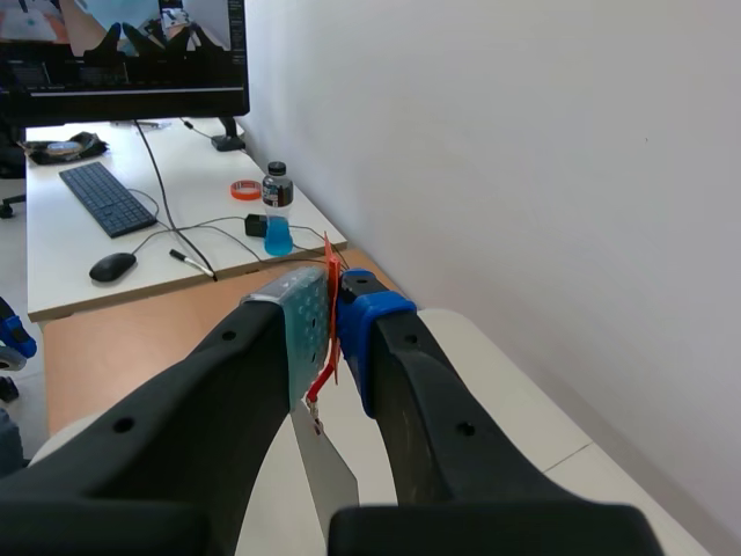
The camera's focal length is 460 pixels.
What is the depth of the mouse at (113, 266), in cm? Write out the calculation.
Actual size ≈ 9.5 cm
Edge pixels: (93, 279), (132, 254)
Size in the image = √((132 - 93)² + (279 - 254)²) = 46 px
Distance from the camera = focal length × actual size / size in the image = 460 × 9.5 / 46 = 95.0 cm
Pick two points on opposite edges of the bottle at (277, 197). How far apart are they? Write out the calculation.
Actual size ≈ 22.6 cm
Edge pixels: (277, 161), (277, 255)
Size in the image = 255 - 161 = 94 px
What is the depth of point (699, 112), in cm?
47.4
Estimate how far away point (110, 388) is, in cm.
75.0
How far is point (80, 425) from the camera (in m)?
0.458
